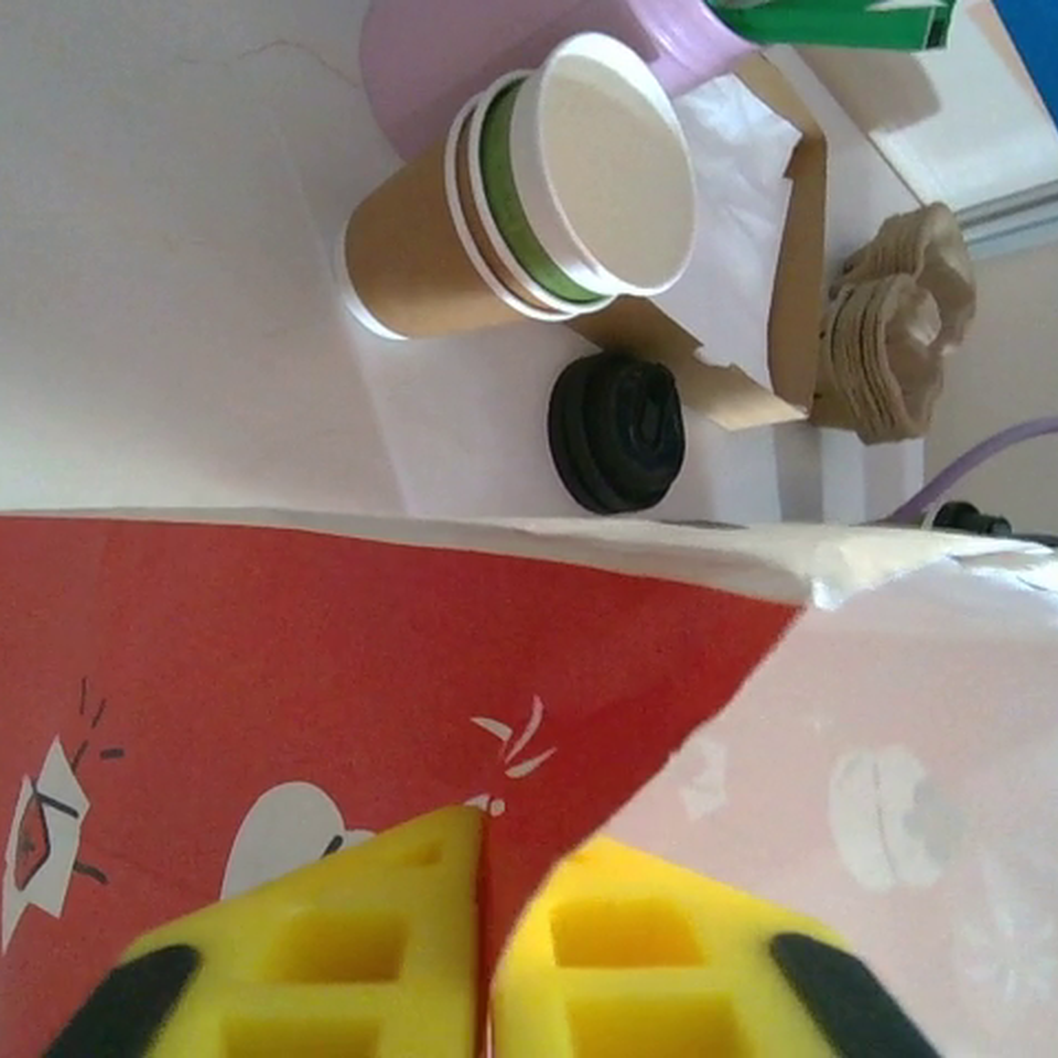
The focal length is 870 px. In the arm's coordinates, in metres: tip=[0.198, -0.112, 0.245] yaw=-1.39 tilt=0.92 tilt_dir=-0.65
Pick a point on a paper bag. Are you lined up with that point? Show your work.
Paper bag: pixel (148, 715)
Going straight down, the gripper lands at: (369, 822)
Gap right in the image ≈ -0.007 m
Gap up in the image ≈ 0.010 m
Image right, in the arm's axes = (cos(yaw), sin(yaw)) = (cos(-1.39), sin(-1.39)) = (0.180, -0.984)
Image up, in the arm's axes = (-sin(yaw), cos(yaw)) = (0.984, 0.180)
Move = gap right · image right + gap up · image up = -0.007 · (0.180, -0.984) + 0.010 · (0.984, 0.180) = (0.009, 0.009) m
New position = tip + move = (0.198, -0.112) + (0.009, 0.009) = (0.207, -0.103) m
Distance to move = √(0.009² + 0.009²) = 0.013 m
Lined up (within 0.02 m)? 0.013 < 0.02, so yes
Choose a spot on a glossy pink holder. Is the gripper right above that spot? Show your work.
Glossy pink holder: pixel (433, 54)
Going straight down, the gripper lands at: (369, 822)
Gap right in the image ≈ 0.152 m
Gap up in the image ≈ 0.264 m
Image right, in the arm's axes = (cos(yaw), sin(yaw)) = (cos(-1.39), sin(-1.39)) = (0.180, -0.984)
Image up, in the arm's axes = (-sin(yaw), cos(yaw)) = (0.984, 0.180)
Move = gap right · image right + gap up · image up = 0.152 · (0.180, -0.984) + 0.264 · (0.984, 0.180) = (0.287, -0.102) m
New position = tip + move = (0.198, -0.112) + (0.287, -0.102) = (0.485, -0.214) m
Distance to move = √(0.287² + (-0.102)²) = 0.305 m
Lined up (within 0.02 m)? 0.305 ≥ 0.02, so no
